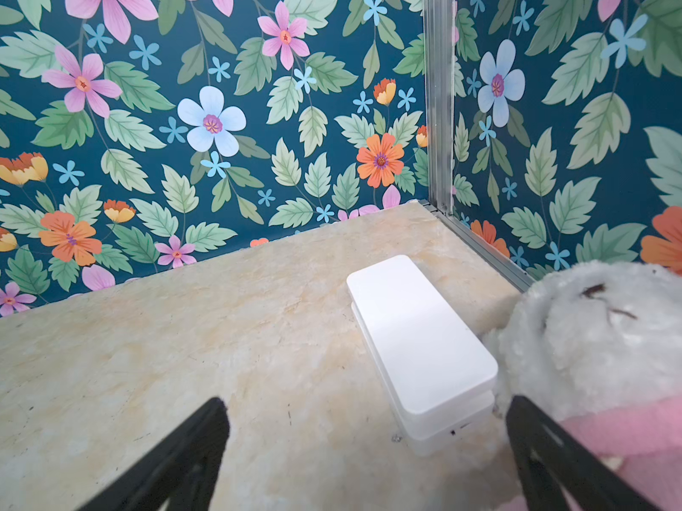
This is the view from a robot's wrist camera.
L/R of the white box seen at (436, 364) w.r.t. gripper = right
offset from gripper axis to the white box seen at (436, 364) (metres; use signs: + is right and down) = [0.050, 0.063]
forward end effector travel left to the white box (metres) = 0.078
